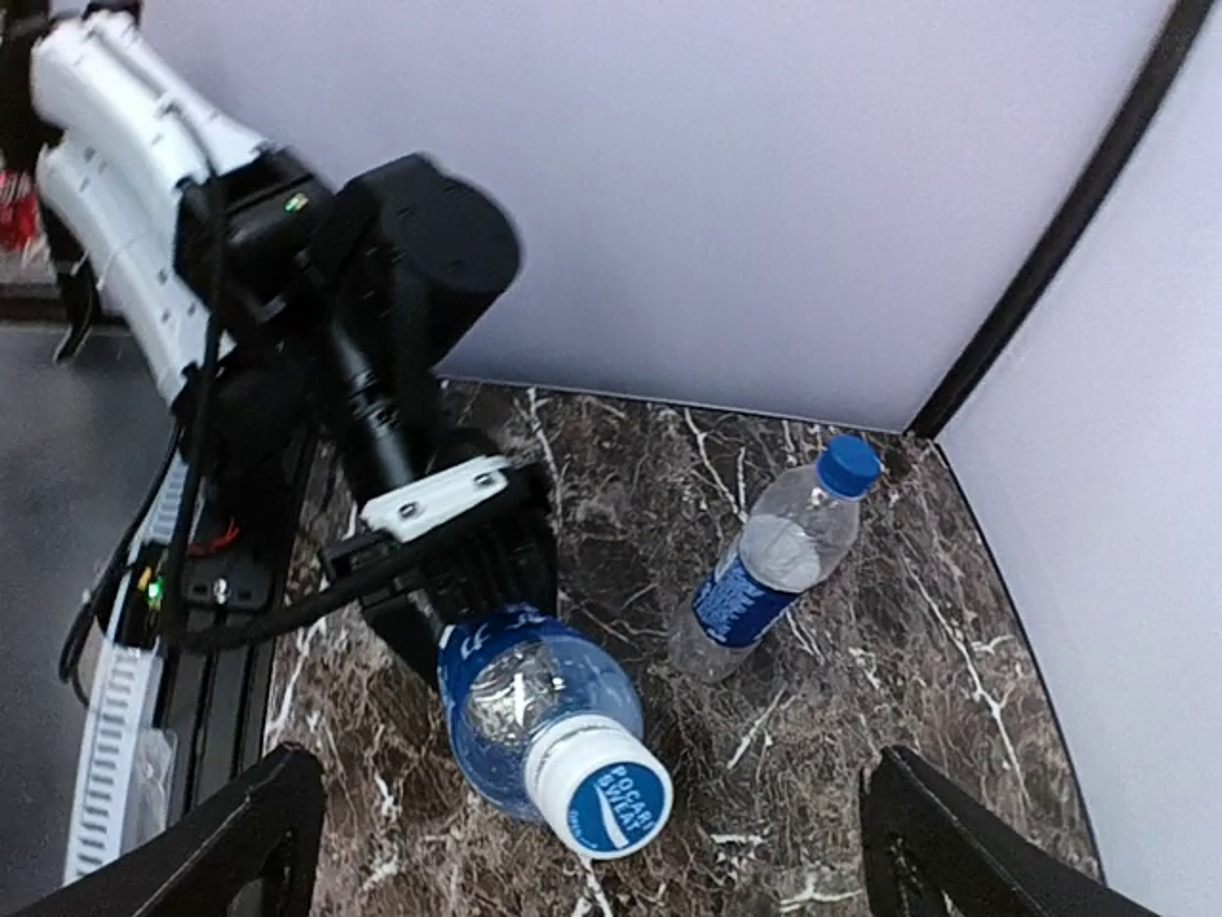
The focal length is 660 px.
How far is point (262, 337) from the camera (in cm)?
25.4
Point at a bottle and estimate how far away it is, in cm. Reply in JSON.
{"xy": [799, 533], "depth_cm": 34.1}
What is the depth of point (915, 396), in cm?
77.3
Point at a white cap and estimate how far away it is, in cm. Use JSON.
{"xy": [604, 793], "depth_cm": 13.5}
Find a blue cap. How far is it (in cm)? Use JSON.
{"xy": [846, 469], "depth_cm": 31.1}
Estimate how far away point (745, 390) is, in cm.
73.4
